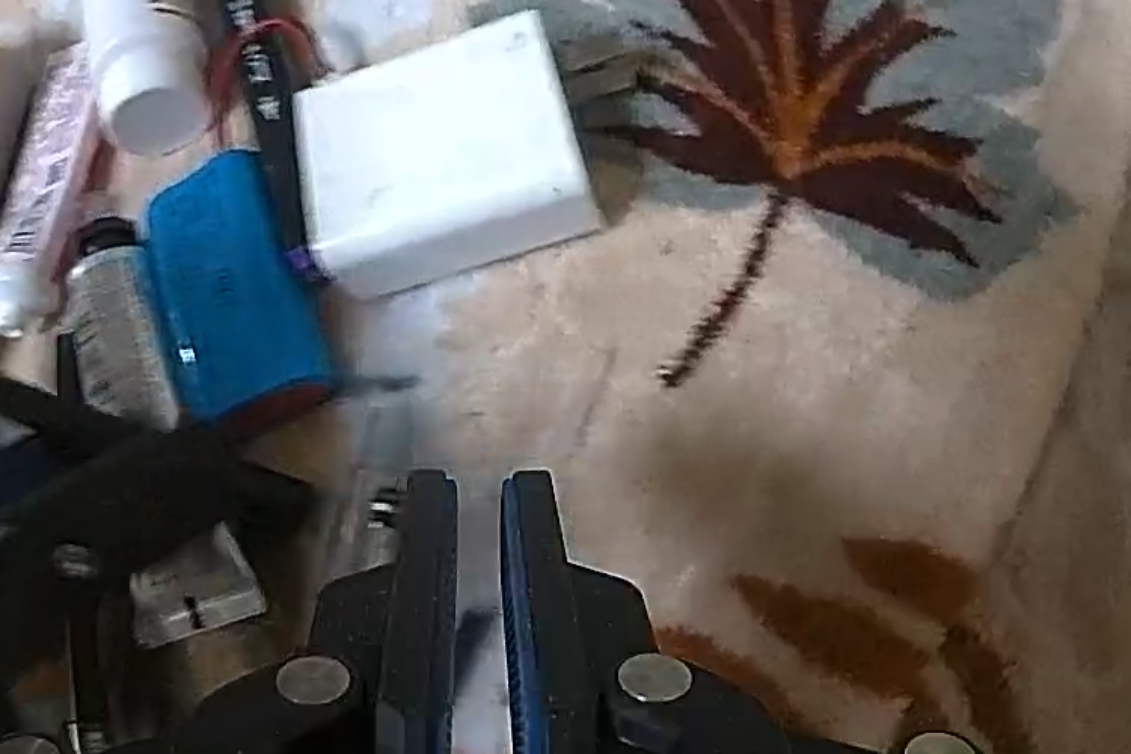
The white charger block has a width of 5.6 cm.
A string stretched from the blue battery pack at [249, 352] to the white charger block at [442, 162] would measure 5.9 cm.
